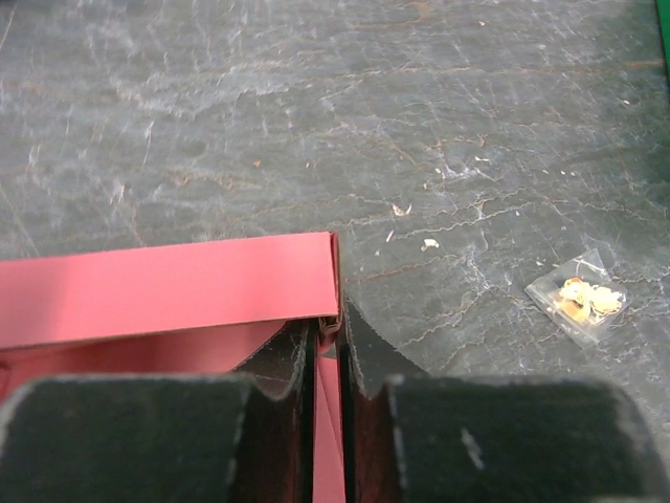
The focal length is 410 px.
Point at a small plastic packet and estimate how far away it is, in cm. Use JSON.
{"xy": [578, 296], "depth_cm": 21.1}
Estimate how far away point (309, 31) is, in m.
0.282
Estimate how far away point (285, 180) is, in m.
0.222
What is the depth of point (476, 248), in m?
0.225
